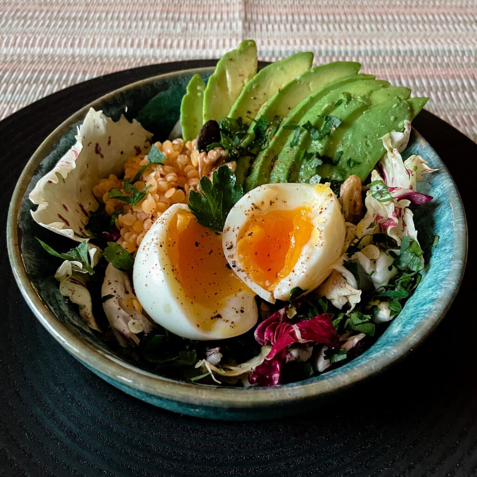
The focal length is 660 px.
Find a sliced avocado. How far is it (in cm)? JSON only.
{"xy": [284, 133], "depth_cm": 28.3}
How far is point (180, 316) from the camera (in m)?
0.24
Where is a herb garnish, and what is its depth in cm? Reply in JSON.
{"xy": [215, 198], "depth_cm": 26.5}
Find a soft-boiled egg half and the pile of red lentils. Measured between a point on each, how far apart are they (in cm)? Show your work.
Soft-boiled egg half: at (191, 280), depth ≈ 25.4 cm
Pile of red lentils: at (158, 193), depth ≈ 27.8 cm
Offset across the image ≈ 3.8 cm
Depth offset = 27.8 - 25.4 = 2.4 cm
Straight-line distance = sqrt(offset across the image^2 + depth offset^2) = sqrt(3.8^2 + 2.4^2) = 4.5 cm
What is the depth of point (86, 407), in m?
0.23
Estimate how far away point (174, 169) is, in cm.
28.8
